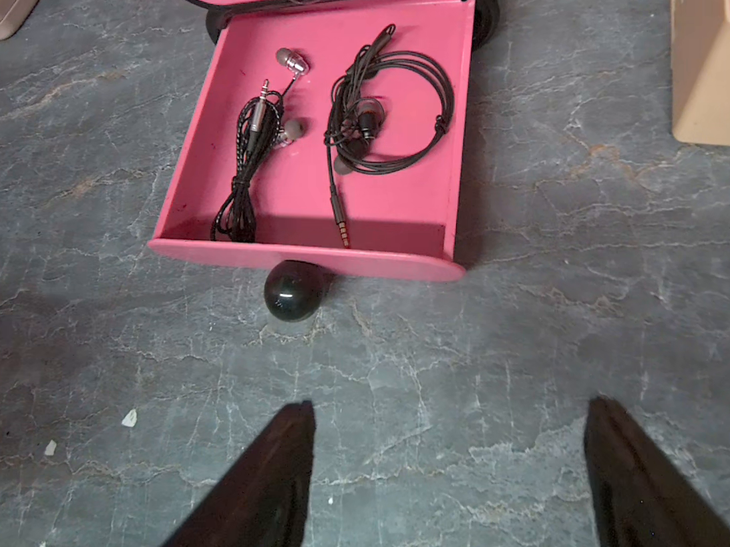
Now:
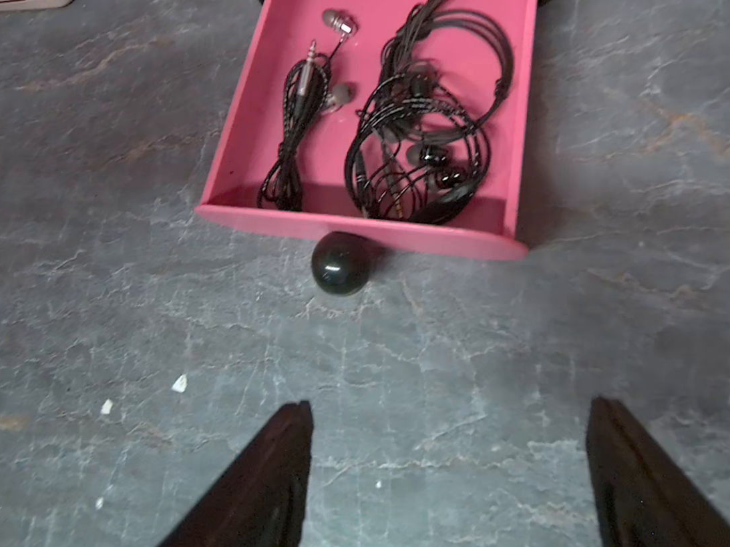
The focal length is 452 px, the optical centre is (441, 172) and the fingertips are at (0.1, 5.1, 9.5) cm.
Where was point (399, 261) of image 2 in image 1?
[349, 286]
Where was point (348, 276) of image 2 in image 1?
[301, 302]
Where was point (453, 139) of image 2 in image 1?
[398, 170]
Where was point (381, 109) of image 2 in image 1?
[331, 143]
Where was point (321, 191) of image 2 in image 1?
[274, 222]
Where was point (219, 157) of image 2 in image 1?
[172, 191]
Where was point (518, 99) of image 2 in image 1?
[456, 134]
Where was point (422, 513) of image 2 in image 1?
[372, 523]
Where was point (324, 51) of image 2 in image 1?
[276, 89]
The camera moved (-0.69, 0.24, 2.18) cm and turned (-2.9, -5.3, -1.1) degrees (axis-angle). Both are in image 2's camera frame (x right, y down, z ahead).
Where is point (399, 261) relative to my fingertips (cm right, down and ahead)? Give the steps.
Match in image 1: (349, 286)
Lens distortion: small
Corrected for the turn = (349, 286) rotated by (2.9, 5.3, 1.1) degrees = (391, 259)
Parallax in x = 391 − 399 = -8 px, too small to triangulate
Depth by eye ≈ 24.5 cm
Right of the camera ≈ -2.3 cm
Down from the camera ≈ 4.5 cm
From the fingertips = (right, down, depth) − fingertips = (-2.3, 4.5, 24.5) − (0.1, 5.1, 9.5) = (-2.4, -0.6, 15.0) cm
Between the fingers? no
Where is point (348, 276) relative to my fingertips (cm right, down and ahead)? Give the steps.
Match in image 1: (301, 302)
Lens distortion: small
Corrected for the turn = (301, 302) rotated by (2.9, 5.3, 1.1) degrees = (345, 273)
Parallax in x = 345 − 348 = -3 px, too small to triangulate
Depth by eye ≈ 21.5 cm
Right of the camera ≈ -4.4 cm
Down from the camera ≈ 4.6 cm
From the fingertips = (right, down, depth) − fingertips = (-4.4, 4.6, 21.5) − (0.1, 5.1, 9.5) = (-4.5, -0.5, 12.0) cm
Between the fingers? no
